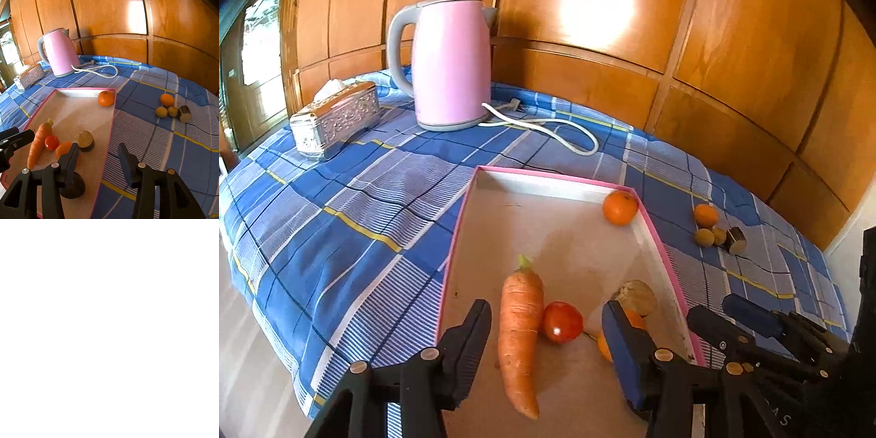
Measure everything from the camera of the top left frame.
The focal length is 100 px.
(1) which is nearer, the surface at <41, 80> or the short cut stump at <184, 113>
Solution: The short cut stump at <184, 113>.
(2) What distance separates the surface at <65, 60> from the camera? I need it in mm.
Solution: 398 mm.
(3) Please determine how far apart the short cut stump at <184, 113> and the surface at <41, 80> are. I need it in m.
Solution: 0.632 m.
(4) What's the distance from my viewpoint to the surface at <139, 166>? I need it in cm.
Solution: 7.2 cm.
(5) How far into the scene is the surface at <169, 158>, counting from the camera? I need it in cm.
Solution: 15.1 cm.
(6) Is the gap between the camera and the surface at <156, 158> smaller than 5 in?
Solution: No.
